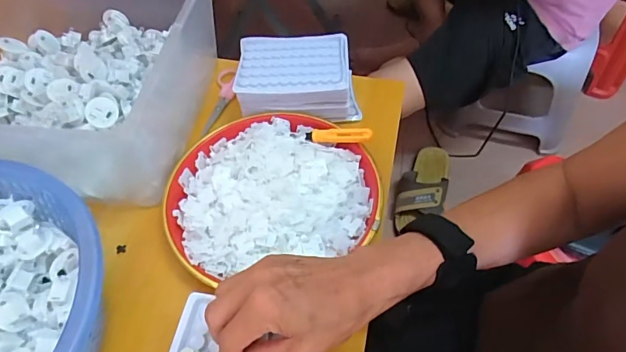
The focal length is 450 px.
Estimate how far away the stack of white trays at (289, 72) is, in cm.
55.9
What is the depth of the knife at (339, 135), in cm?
50.0
